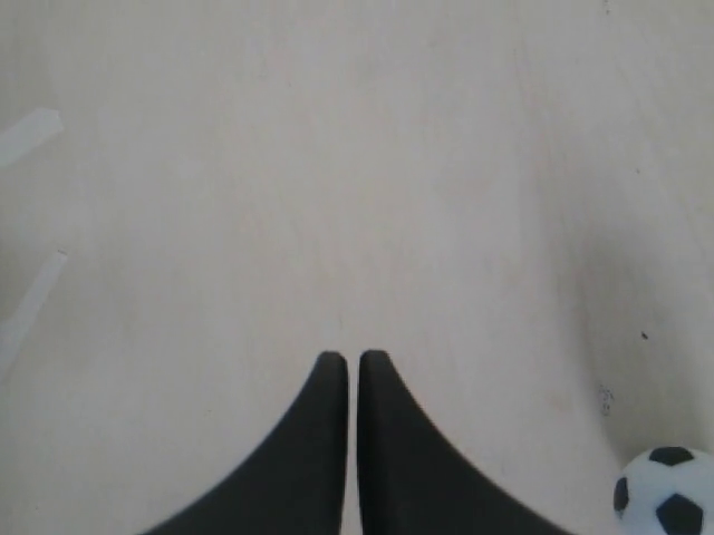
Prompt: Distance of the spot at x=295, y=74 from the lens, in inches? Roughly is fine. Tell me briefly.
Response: The estimated depth of the spot at x=295, y=74 from the camera is 9 in.

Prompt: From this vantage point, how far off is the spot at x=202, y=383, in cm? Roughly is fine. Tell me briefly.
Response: Looking through the camera, the spot at x=202, y=383 is about 24 cm away.

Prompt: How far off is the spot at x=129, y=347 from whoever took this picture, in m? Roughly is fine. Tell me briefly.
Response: Relative to the camera, the spot at x=129, y=347 sits at a depth of 0.26 m.

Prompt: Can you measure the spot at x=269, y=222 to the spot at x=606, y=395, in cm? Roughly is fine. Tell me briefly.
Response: The distance from the spot at x=269, y=222 to the spot at x=606, y=395 is 14 cm.

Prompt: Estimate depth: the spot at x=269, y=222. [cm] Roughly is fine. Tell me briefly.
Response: The spot at x=269, y=222 lies at roughly 23 cm from the camera.

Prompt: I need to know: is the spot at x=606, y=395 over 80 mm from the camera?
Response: Yes

